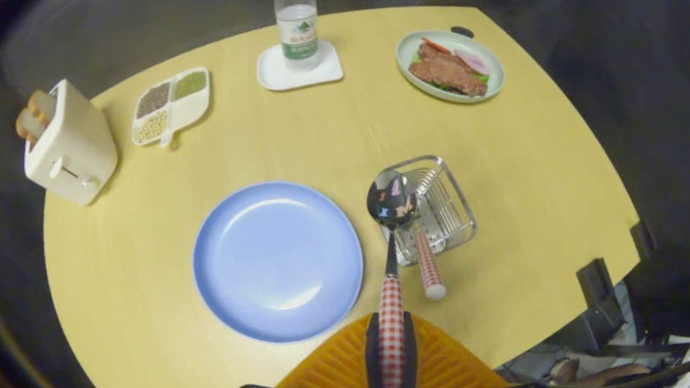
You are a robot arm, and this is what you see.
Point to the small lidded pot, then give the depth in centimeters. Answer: Not found.
Locate a blue plate with one point. Answer: [278, 260]
